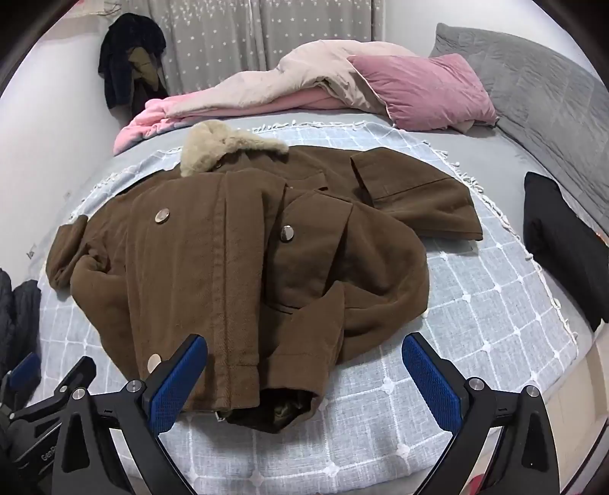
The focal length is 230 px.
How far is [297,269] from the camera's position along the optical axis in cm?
22.9

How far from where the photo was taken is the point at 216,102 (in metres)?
0.701

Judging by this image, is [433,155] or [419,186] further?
[433,155]

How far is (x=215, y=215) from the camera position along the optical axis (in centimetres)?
16.9

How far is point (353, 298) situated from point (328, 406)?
0.113m

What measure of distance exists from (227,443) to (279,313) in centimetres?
14.5

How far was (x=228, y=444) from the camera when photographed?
16.6 centimetres

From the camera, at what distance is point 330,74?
0.628 m

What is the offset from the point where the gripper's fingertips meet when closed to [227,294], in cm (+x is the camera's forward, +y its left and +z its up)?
(1.5, 5.2, 1.7)

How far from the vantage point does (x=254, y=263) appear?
0.524 ft

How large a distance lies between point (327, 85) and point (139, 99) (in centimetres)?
170.2

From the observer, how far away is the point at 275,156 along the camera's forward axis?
1.415 ft

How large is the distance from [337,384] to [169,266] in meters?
0.184

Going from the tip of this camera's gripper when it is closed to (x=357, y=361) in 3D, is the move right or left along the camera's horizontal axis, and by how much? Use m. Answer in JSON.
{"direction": "right", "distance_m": 0.052}

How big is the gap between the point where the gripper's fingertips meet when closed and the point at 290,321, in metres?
0.069

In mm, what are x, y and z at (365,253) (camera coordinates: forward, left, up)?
(241, -63, 11)

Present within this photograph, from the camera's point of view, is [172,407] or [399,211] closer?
[172,407]

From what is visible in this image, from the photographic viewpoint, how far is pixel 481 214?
1.206ft

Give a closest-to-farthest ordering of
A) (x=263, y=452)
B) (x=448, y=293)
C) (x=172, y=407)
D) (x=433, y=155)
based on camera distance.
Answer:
(x=172, y=407)
(x=263, y=452)
(x=448, y=293)
(x=433, y=155)

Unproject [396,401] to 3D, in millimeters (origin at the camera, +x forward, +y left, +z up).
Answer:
(191, -89, -136)

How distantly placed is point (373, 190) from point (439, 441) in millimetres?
342

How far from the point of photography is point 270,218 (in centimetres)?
21.5

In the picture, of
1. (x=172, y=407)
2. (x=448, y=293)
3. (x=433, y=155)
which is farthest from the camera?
(x=433, y=155)

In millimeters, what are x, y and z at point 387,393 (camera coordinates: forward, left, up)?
(197, -80, -129)

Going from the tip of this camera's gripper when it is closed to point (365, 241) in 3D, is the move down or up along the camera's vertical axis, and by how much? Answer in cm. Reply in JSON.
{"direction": "up", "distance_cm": 6.1}

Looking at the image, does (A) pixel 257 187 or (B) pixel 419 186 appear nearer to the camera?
(A) pixel 257 187

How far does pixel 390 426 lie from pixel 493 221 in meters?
0.424
